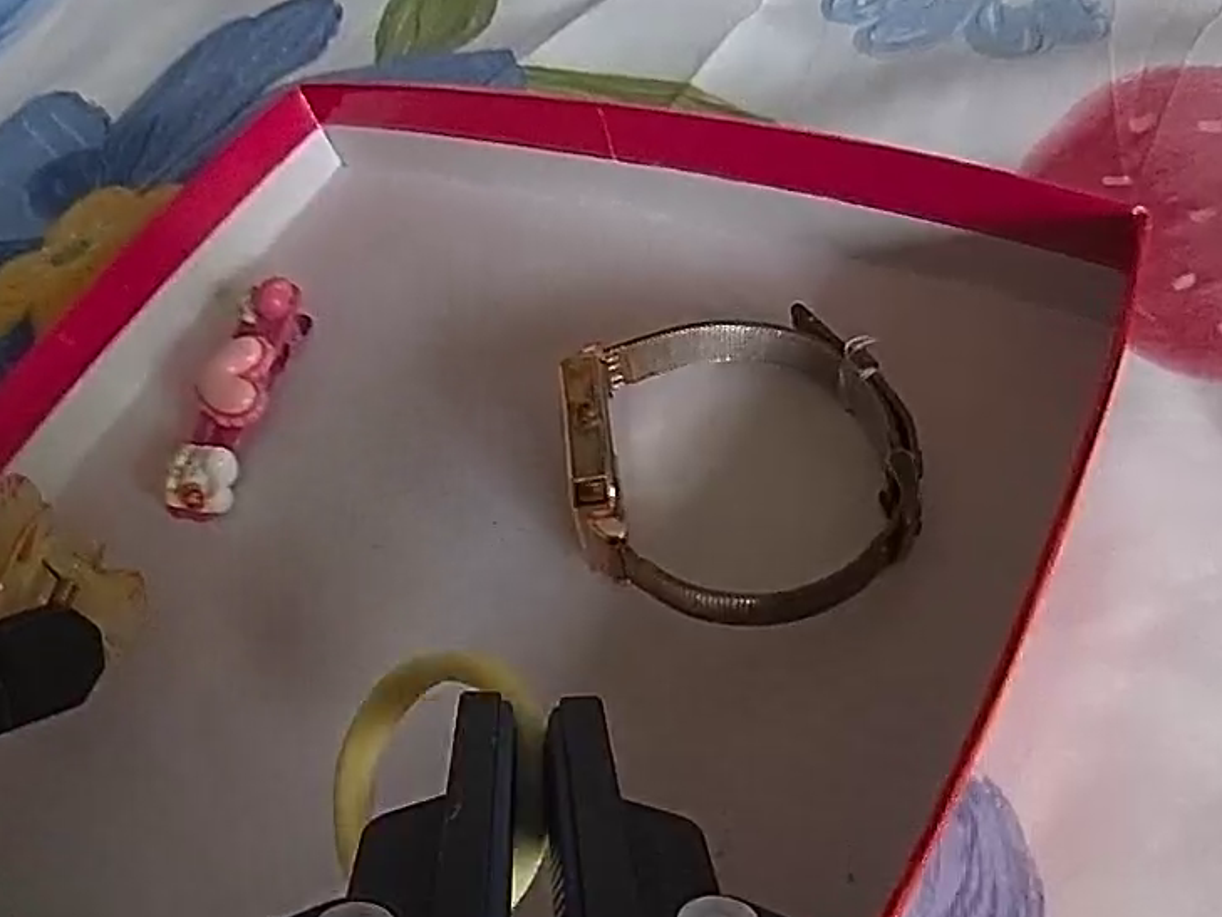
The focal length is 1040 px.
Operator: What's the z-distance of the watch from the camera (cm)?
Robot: 17.8 centimeters
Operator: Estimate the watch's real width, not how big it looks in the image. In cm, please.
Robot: 5.7 centimeters
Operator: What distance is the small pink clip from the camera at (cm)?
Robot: 21.9 centimeters
